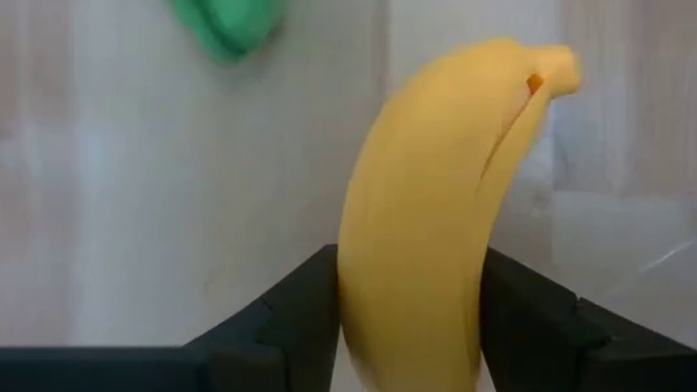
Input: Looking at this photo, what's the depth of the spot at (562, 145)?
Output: About 10.8 centimetres from the camera.
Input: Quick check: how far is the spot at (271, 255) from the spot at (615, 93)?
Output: approx 10.2 centimetres
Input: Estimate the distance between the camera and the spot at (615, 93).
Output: Somewhere near 10.5 centimetres.
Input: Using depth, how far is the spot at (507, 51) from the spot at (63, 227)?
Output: The distance is about 13.7 centimetres.
